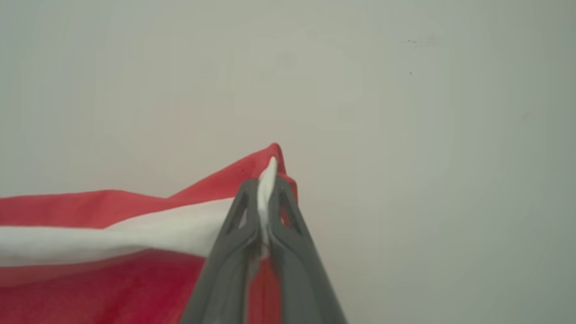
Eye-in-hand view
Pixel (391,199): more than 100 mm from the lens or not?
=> yes
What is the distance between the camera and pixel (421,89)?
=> 24.4 cm
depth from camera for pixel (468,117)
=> 23.5 cm
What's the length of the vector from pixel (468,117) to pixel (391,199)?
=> 8.2 cm
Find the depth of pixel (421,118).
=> 23.9 cm
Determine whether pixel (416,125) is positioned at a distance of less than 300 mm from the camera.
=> yes
